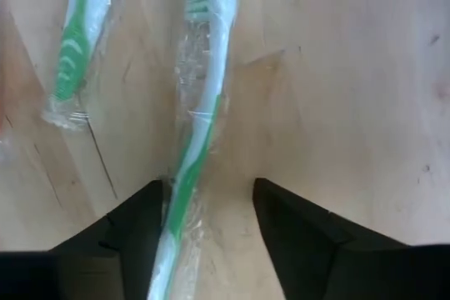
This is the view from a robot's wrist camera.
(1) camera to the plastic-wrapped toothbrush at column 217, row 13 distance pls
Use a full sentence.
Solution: Relative to the camera, the plastic-wrapped toothbrush at column 217, row 13 sits at a depth of 81 mm.
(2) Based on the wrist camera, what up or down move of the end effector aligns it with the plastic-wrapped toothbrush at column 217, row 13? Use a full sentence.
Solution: On the wrist cam picture, the plastic-wrapped toothbrush at column 217, row 13 is away from where the fingers aim, vertically, by 65 mm up.
